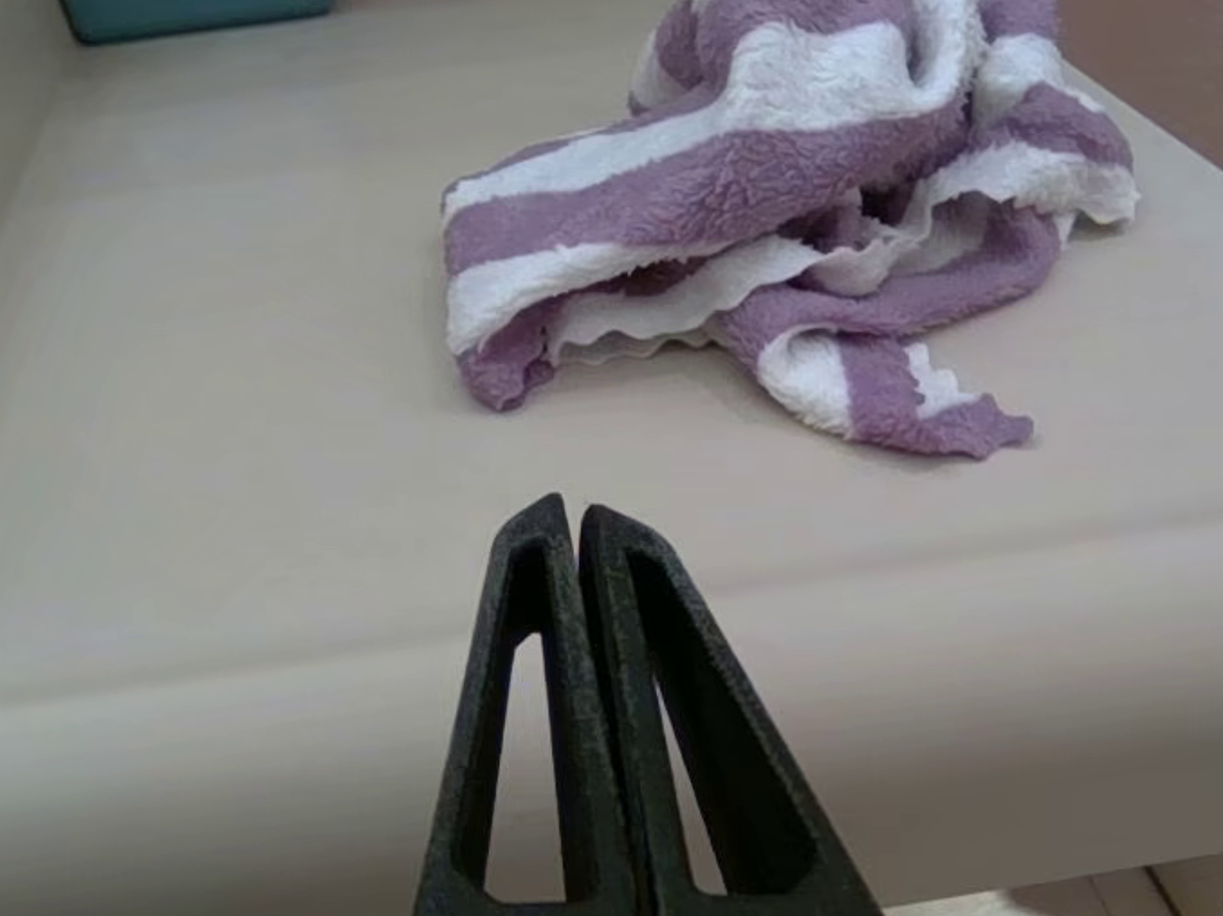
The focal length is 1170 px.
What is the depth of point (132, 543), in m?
0.255
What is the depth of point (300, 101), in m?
0.402
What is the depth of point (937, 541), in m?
0.238
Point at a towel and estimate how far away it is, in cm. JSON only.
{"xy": [785, 201], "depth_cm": 26.5}
